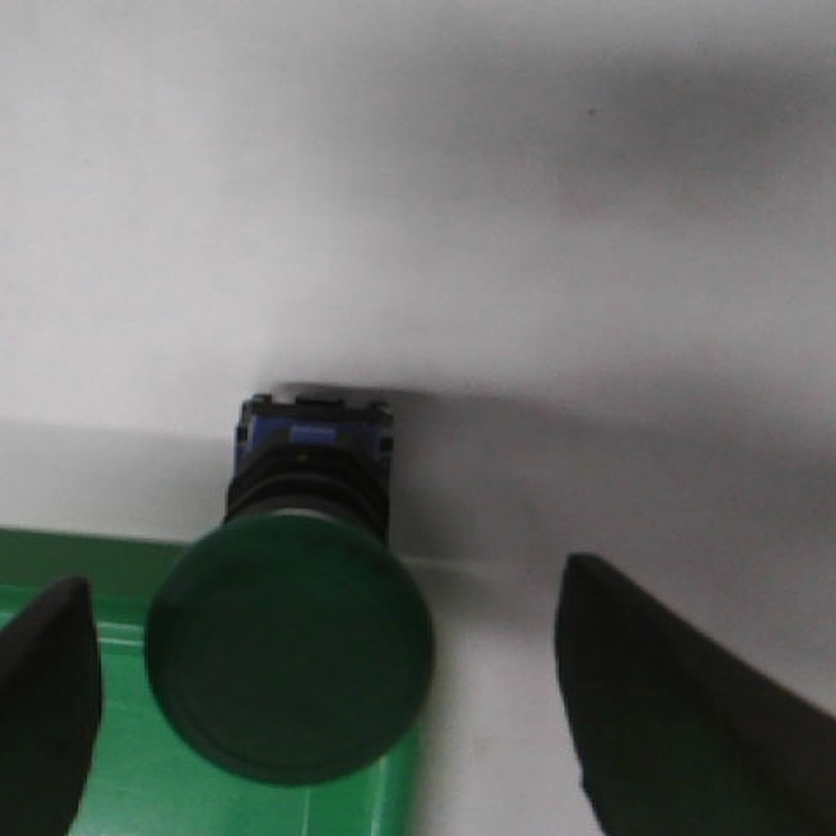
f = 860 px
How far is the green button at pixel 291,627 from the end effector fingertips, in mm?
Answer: 8 millimeters
